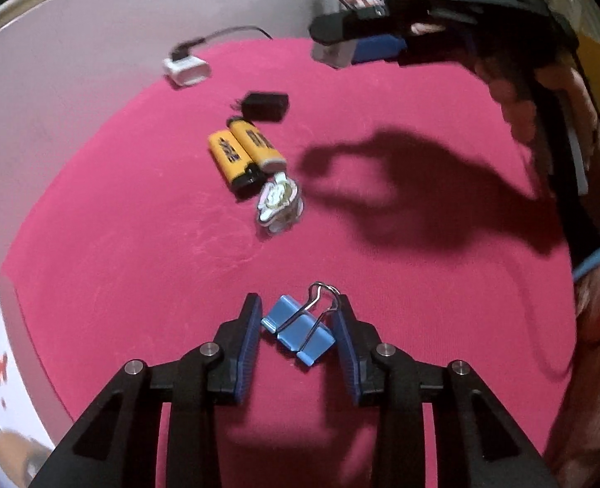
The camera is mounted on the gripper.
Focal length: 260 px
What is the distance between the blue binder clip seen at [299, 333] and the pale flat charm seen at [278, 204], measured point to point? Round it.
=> 8 centimeters
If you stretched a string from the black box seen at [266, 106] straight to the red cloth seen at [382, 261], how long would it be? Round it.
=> 18 centimeters
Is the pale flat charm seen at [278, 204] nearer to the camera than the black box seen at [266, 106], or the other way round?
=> the pale flat charm
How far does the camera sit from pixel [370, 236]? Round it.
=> 16 centimeters
